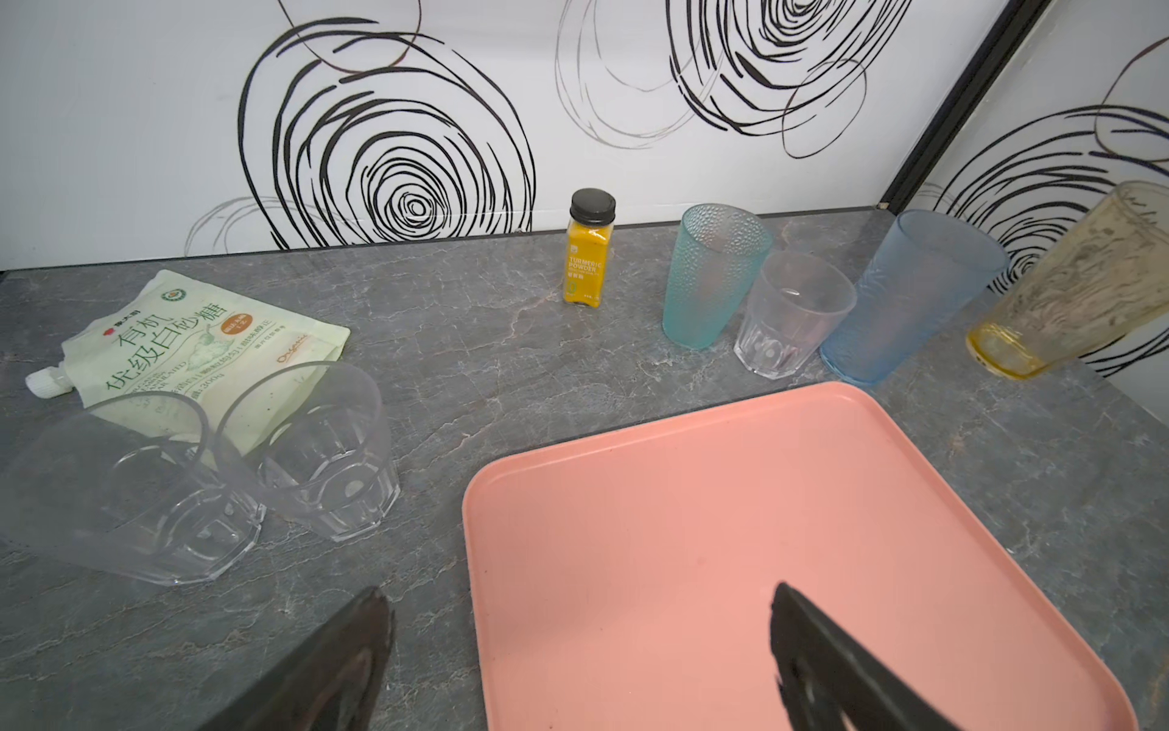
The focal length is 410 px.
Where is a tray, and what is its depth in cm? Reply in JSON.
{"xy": [639, 534], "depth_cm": 29.8}
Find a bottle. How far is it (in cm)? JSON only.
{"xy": [594, 206], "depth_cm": 37.5}
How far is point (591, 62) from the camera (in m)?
0.456
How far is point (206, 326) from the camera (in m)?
0.371
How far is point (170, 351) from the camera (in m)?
0.348
